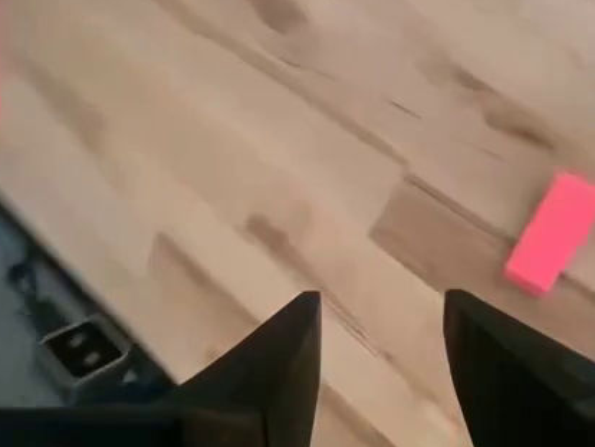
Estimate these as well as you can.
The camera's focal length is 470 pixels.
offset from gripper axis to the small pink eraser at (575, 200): 7.8 cm to the right, 0.3 cm up
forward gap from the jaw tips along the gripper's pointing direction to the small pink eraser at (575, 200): 7.5 cm
